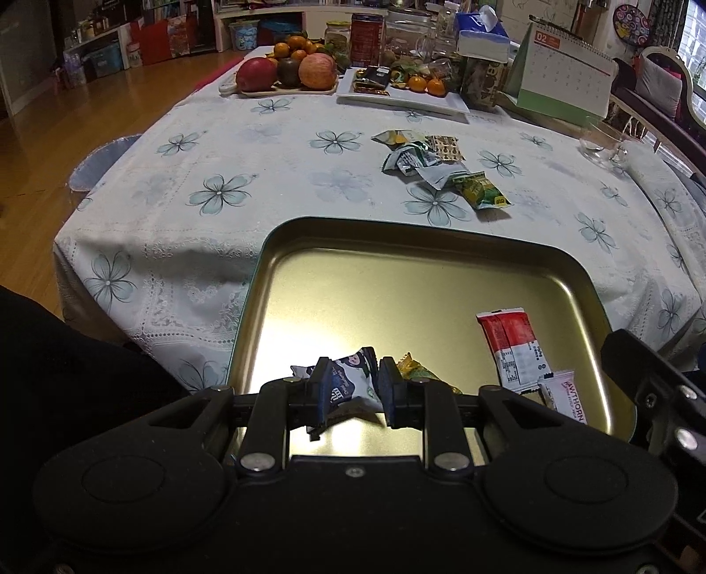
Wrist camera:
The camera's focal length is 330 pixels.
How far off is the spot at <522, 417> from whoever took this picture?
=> 8.1 centimeters
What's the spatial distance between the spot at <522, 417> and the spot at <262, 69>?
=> 66.7 centimeters
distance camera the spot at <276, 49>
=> 61.3 centimeters
